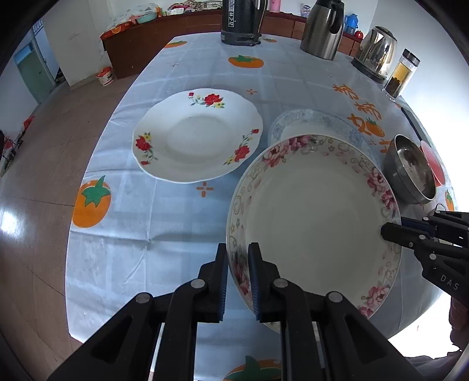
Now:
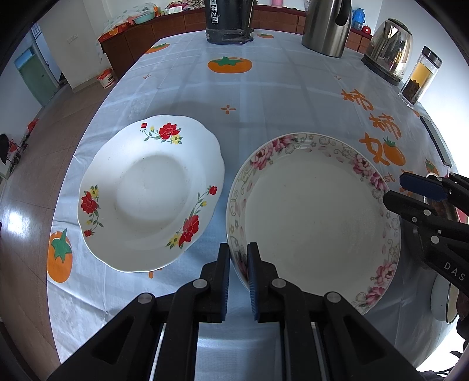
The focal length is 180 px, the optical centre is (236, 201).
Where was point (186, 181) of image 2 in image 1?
[229, 131]
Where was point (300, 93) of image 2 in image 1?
[302, 85]
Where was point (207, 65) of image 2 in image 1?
[228, 60]
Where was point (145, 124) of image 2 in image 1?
[192, 94]
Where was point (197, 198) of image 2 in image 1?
[242, 138]
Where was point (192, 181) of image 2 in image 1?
[234, 131]
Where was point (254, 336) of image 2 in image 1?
hidden
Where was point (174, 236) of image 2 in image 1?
[228, 160]
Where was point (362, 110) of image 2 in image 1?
[349, 98]
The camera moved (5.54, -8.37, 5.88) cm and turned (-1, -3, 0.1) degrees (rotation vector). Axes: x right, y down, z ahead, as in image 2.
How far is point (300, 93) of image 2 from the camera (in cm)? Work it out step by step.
Match in image 1: (302, 85)
Lens distortion: too large to triangulate
Depth ≈ 24.6 cm
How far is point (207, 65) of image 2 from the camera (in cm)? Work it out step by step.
Match in image 1: (228, 60)
Lens distortion: too large to triangulate
Depth ≈ 28.8 cm
